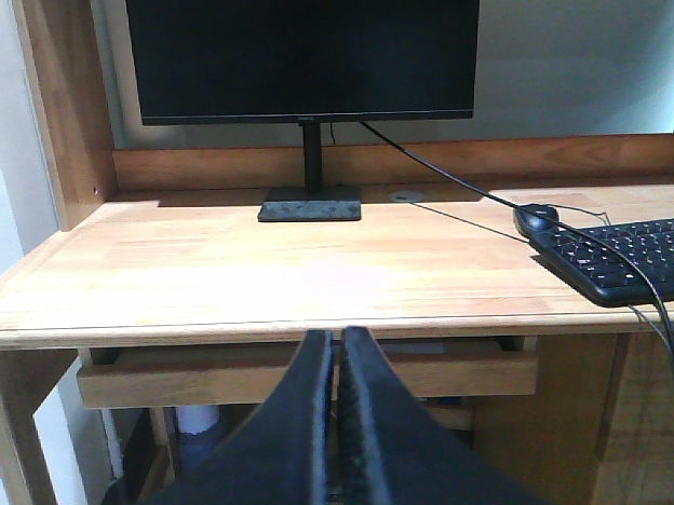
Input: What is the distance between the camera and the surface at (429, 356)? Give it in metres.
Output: 0.619
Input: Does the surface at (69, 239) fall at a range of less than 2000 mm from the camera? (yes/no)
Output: yes
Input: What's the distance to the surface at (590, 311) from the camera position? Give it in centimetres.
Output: 59.0
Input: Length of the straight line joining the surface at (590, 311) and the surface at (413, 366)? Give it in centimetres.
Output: 20.1
